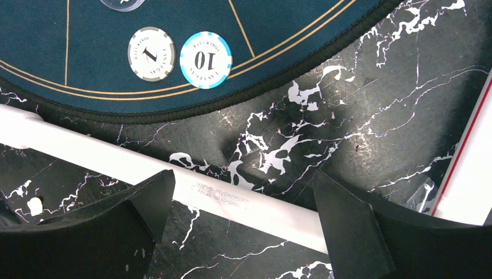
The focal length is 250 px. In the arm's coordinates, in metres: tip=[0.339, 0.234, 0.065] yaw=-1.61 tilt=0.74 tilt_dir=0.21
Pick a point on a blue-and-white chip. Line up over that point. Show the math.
Blue-and-white chip: pixel (205, 57)
Where the gripper would land: (256, 156)
Gap right in the image ≈ -0.036 m
Gap up in the image ≈ 0.075 m
Image right, in the arm's axes = (cos(yaw), sin(yaw)) = (cos(-1.61), sin(-1.61)) = (-0.039, -0.999)
Image up, in the arm's axes = (-sin(yaw), cos(yaw)) = (0.999, -0.039)
Move = gap right × image right + gap up × image up = -0.036 × (-0.039, -0.999) + 0.075 × (0.999, -0.039) = (0.076, 0.033) m
Goal = tip + move = (0.339, 0.234) + (0.076, 0.033) = (0.415, 0.267) m
Length of the move = √(0.076² + 0.033²) = 0.083 m
Lined up already (within 0.02 m)? 0.083 ≥ 0.02, so no
